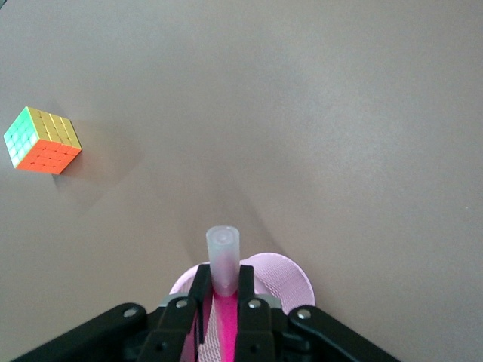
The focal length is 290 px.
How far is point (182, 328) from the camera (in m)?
0.098
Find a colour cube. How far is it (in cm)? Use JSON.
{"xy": [42, 139], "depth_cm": 36.0}
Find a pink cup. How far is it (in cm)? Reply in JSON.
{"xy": [282, 271], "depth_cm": 24.0}
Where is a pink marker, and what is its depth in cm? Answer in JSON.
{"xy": [223, 264], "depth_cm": 14.4}
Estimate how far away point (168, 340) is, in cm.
8.9
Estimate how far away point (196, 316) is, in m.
0.115
